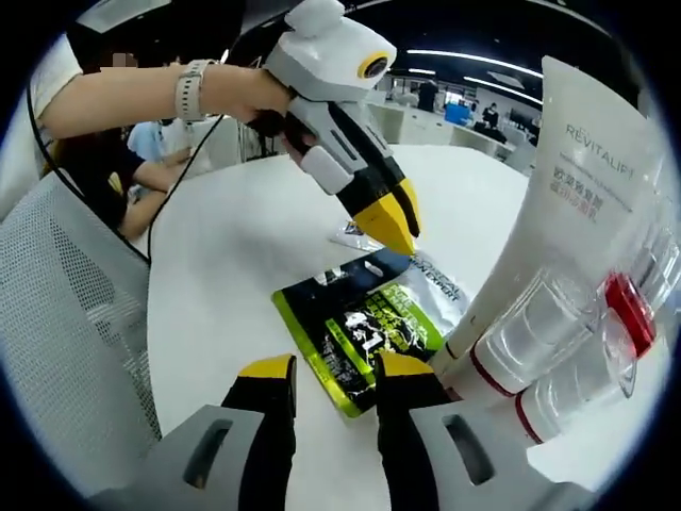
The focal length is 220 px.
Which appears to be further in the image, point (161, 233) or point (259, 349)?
point (161, 233)

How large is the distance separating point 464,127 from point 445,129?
0.232m

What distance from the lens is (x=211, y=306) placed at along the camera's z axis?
0.553ft

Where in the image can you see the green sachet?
(361,339)

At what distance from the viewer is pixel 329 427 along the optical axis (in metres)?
0.107

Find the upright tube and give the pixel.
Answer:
(553,213)

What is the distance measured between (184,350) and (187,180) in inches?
15.67

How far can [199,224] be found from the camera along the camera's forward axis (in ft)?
0.856

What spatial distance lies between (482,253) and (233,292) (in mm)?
281

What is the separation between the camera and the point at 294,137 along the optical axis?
0.140m

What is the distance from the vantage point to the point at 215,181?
370 mm

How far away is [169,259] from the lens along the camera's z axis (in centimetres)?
20.8

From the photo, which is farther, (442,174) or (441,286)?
(442,174)

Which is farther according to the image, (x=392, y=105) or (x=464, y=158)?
(x=392, y=105)

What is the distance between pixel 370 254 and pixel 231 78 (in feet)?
0.678

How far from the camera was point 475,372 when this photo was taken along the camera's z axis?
0.063m

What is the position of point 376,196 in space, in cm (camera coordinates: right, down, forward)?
(2.5, -3.8, 13.7)

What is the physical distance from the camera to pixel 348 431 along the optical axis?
10.6 centimetres

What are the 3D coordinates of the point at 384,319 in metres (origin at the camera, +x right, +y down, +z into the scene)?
(0.037, 0.049, 0.166)
